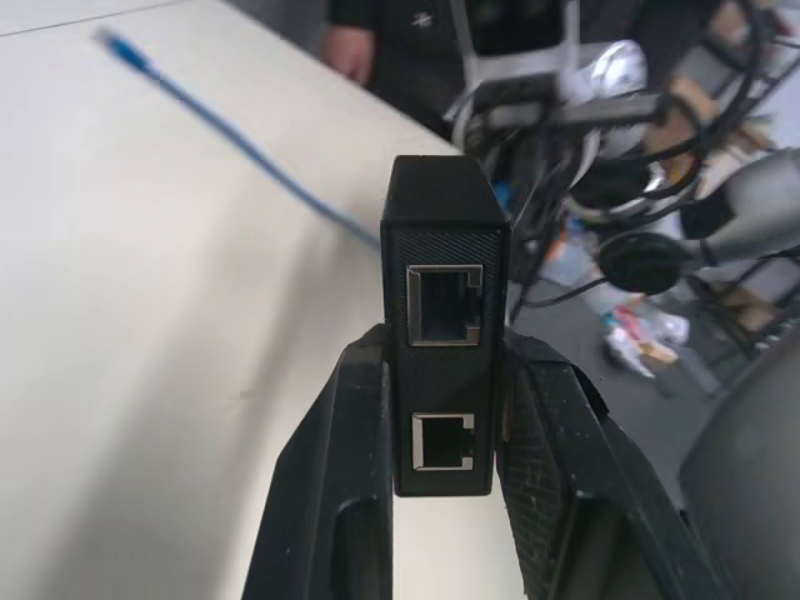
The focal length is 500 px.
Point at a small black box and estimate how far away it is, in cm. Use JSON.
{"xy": [443, 228], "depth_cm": 7.8}
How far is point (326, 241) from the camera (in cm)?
34.2
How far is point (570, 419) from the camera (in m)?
0.07
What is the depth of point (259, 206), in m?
0.33
